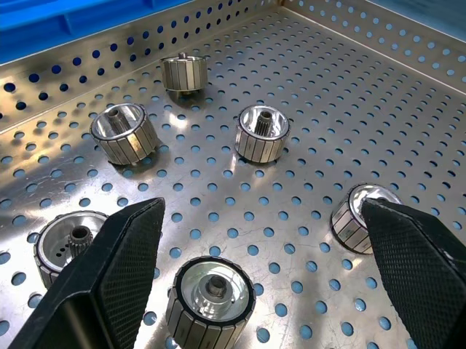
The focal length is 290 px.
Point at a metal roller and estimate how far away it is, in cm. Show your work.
Pixel: (121, 129)
Edges: (110, 107), (137, 161)
Span in the image = √((137 − 110)² + (161 − 107)²) = 60 px
Real span ≈ 3.7 cm
Distance = focal length × real span ÷ span in the image = 290 × 3.7 ÷ 60 = 17.9 cm
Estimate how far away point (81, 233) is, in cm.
13.2
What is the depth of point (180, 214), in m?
0.169
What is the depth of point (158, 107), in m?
0.223
